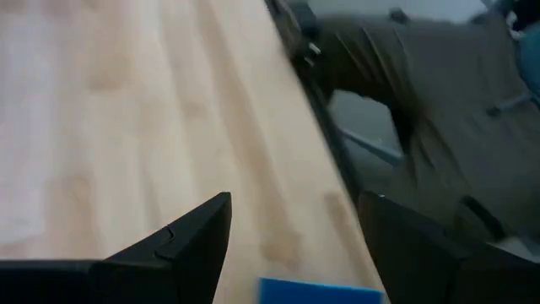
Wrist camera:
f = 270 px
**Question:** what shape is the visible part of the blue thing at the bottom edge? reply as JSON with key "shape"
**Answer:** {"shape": "rectangular"}

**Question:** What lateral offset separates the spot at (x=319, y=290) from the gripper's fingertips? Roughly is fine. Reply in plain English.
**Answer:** About 29 mm right.

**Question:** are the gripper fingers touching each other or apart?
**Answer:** They're apart, with a clear gap between the tips.

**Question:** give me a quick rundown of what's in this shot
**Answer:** A light wood-grain surface fills the left and middle, with two black gripper fingers at the bottom and part of a blue object between them. Past the dark edge of the surface, a person in olive-brown trousers is partly visible on the right. The background is blurry.

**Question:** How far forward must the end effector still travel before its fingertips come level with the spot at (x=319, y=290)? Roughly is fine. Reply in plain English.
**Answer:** 78 mm from the fingertips.

